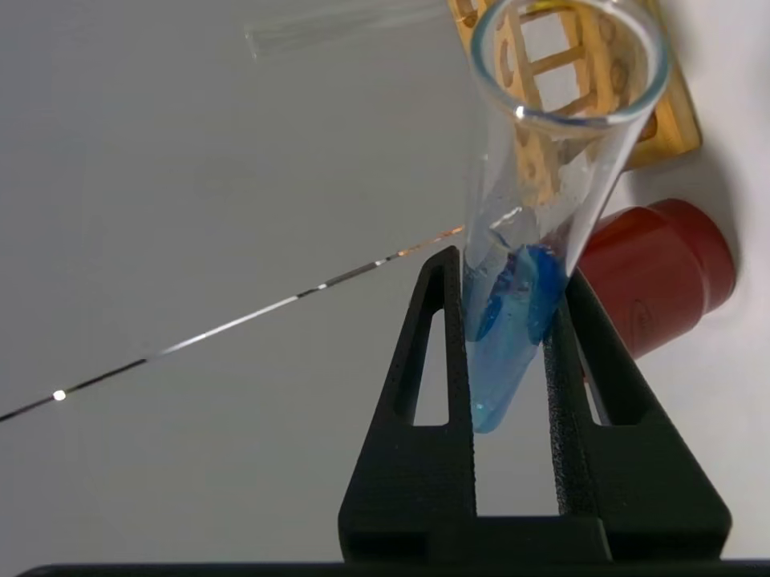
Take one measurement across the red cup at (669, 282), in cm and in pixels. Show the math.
Actual span ≈ 7.1 cm
Edges: (627, 211), (694, 325)
Span in the image = √((694 - 627)² + (325 - 211)²) = 132 px
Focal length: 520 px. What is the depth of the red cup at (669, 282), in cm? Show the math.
Depth = focal length · actual span / span in the image = 520 · 7.1 / 132 = 28.0 cm
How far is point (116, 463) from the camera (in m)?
0.409
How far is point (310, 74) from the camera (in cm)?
42.7
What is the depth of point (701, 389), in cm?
35.3
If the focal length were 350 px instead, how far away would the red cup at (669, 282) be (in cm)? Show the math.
Depth = focal length · actual span / span in the image = 350 · 7.1 / 132 = 18.8 cm
